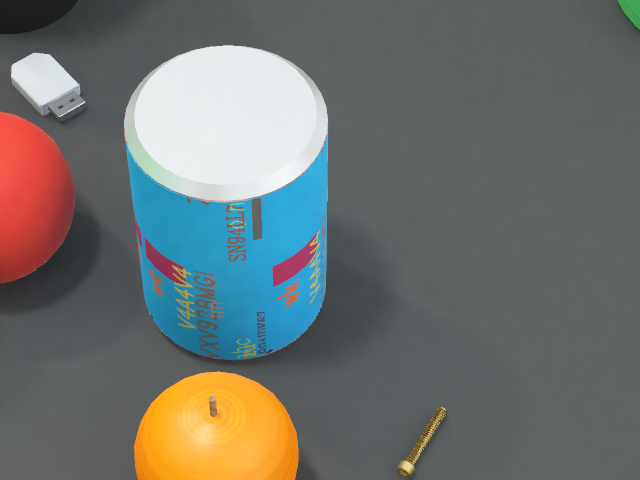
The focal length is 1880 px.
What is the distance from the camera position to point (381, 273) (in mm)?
774

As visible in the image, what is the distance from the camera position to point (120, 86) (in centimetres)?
83.5

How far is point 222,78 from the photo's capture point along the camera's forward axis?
2.267ft

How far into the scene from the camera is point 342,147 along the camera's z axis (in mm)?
814

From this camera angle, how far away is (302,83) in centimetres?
69.0

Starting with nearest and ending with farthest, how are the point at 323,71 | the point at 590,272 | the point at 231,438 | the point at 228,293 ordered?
the point at 231,438
the point at 228,293
the point at 590,272
the point at 323,71

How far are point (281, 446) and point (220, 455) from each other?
24mm

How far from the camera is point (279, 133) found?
67.5cm

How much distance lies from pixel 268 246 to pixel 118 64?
0.616 feet

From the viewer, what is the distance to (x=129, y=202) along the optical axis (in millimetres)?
796

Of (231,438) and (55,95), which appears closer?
(231,438)

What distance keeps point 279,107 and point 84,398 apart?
0.476 feet

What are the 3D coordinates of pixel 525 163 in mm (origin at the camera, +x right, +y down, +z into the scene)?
(88, -33, 809)

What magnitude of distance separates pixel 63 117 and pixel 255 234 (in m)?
0.172

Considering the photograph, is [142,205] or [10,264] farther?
[10,264]

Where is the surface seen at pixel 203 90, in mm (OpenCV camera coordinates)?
(-43, -55, 687)

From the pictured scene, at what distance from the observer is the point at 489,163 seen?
0.809 metres
